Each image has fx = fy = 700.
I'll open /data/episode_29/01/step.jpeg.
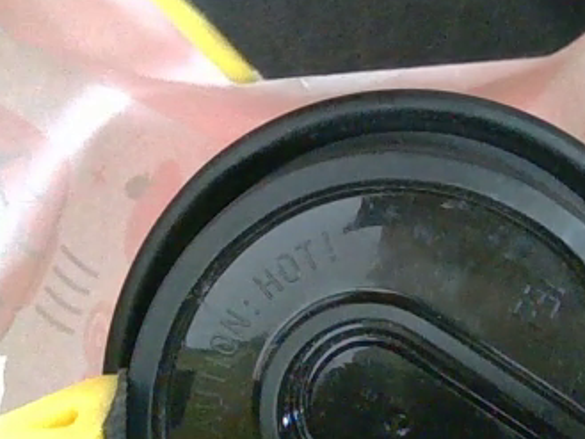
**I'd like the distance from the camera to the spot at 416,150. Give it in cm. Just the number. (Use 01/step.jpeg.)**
8.8

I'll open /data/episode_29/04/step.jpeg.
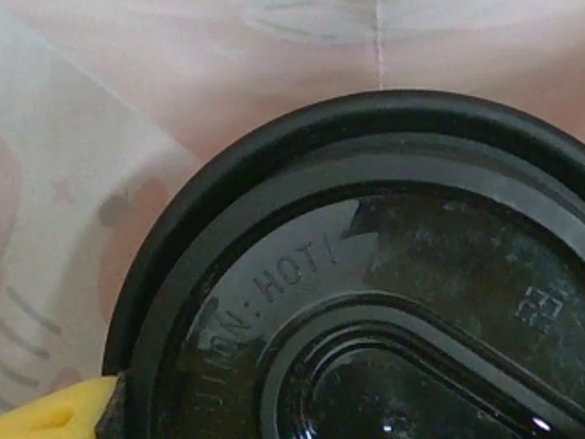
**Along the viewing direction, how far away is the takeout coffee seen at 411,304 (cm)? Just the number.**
8.8

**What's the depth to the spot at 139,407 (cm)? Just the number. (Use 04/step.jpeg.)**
9.4

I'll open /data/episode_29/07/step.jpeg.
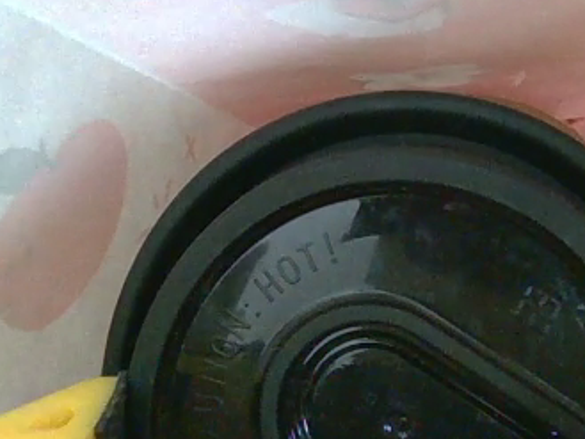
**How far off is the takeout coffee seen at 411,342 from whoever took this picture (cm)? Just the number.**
8.7

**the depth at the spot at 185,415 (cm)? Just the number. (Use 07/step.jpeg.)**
9.5

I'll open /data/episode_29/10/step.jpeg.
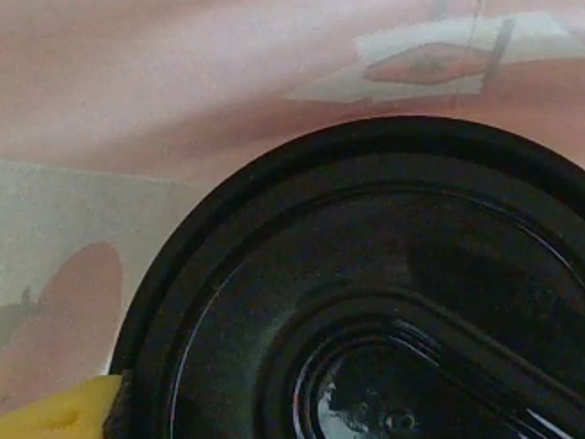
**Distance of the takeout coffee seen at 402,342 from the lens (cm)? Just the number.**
9.1

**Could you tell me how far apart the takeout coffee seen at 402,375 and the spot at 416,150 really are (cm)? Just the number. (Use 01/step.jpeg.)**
2.8

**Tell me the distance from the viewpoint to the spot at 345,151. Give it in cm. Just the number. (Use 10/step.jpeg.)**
9.9

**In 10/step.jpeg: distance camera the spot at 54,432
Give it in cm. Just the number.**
8.3

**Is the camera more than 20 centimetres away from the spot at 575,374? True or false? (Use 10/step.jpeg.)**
False

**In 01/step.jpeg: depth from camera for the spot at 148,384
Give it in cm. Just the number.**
9.3

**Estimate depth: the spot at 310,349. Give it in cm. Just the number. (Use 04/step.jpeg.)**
8.9

